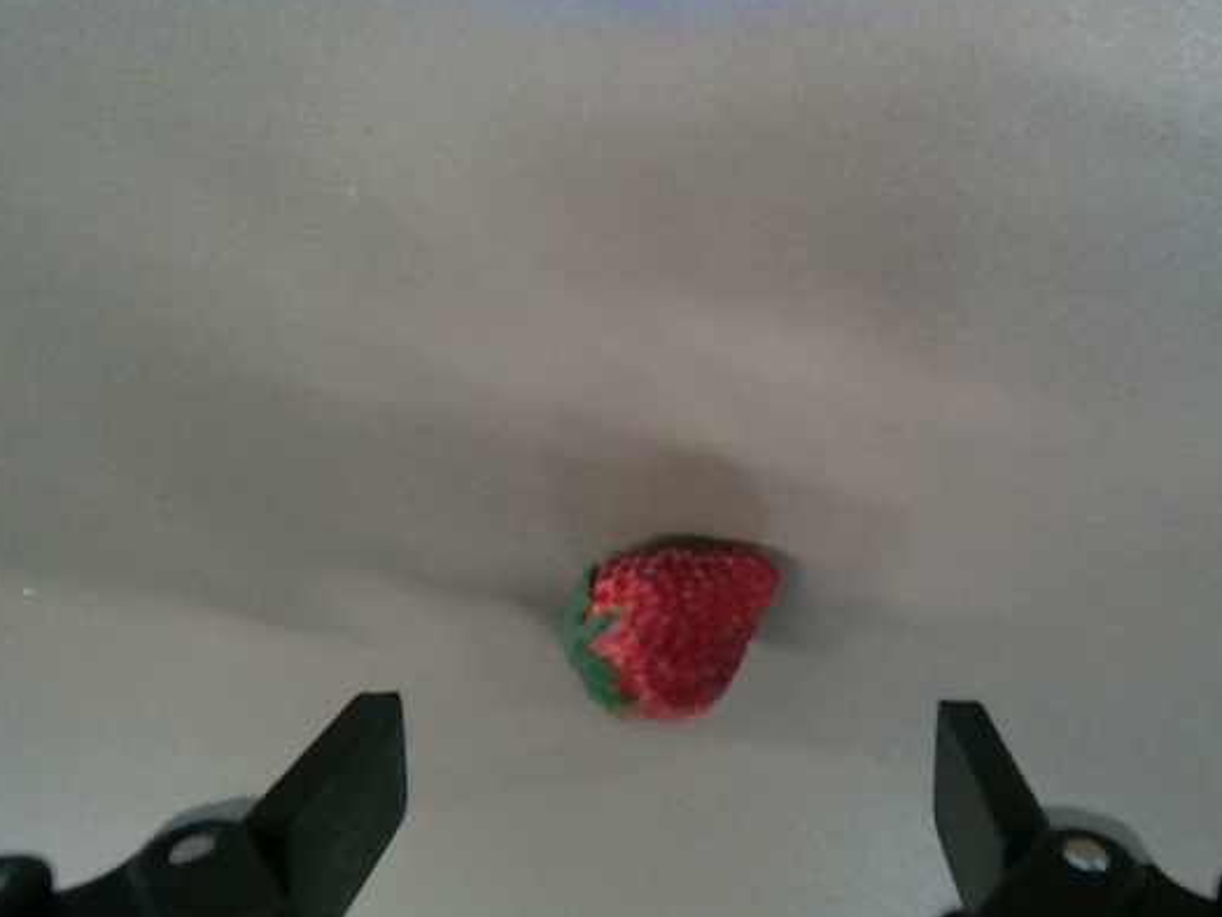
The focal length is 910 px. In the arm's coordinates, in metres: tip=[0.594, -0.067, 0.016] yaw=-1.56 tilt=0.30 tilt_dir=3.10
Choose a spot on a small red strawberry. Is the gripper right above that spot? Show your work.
Small red strawberry: pixel (663, 617)
Where the gripper would land: (678, 714)
Error right in the image ≈ -0.003 m
Error up in the image ≈ 0.021 m
Image right, in the arm's axes = (cos(yaw), sin(yaw)) = (cos(-1.56), sin(-1.56)) = (0.011, -1.000)
Image up, in the arm's axes = (-sin(yaw), cos(yaw)) = (1.000, 0.011)
Move = error right × image right + error up × image up = -0.003 × (0.011, -1.000) + 0.021 × (1.000, 0.011) = (0.021, 0.003) m
New position = tip + move = (0.594, -0.067) + (0.021, 0.003) = (0.615, -0.064) m
Distance to move = √(0.021² + 0.003²) = 0.021 m
Lined up (within 0.02 m)? 0.021 ≥ 0.02, so no
